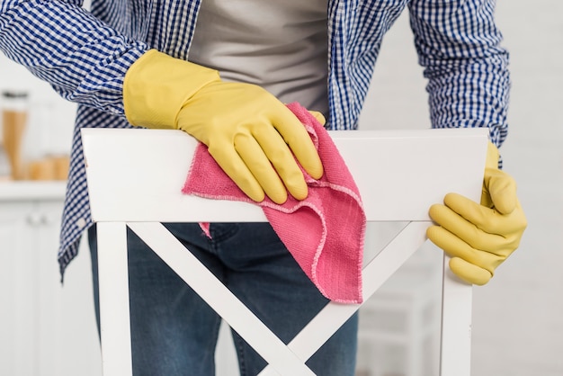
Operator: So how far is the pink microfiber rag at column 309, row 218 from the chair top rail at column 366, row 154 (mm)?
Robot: Approx. 93 mm.
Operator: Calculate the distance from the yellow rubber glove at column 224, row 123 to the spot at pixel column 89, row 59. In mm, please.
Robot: Approx. 240 mm.
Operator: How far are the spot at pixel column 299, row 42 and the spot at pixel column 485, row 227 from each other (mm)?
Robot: Approx. 433 mm.
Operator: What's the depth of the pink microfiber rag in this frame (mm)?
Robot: Approx. 1072 mm.
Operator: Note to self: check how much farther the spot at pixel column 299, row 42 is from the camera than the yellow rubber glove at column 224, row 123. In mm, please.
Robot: Approx. 342 mm.
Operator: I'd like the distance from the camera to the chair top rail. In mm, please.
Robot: Approx. 1054 mm.
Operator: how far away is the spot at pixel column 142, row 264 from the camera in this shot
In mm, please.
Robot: Approx. 1357 mm.
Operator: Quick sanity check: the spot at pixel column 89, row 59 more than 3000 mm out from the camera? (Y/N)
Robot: N.
